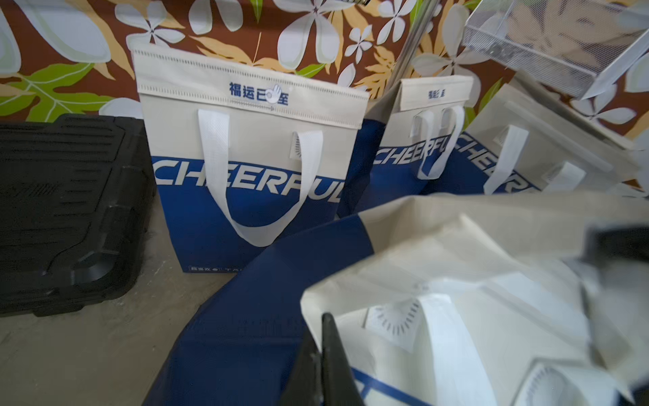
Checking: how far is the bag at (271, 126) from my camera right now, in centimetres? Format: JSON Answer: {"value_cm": 21.8}
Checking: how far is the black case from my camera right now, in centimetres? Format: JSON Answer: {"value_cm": 29.4}
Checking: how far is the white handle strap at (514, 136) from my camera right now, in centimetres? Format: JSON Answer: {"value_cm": 35.2}
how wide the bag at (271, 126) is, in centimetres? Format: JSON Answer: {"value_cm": 19.0}
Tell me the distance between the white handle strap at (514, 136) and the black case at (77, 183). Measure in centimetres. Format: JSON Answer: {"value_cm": 62.3}
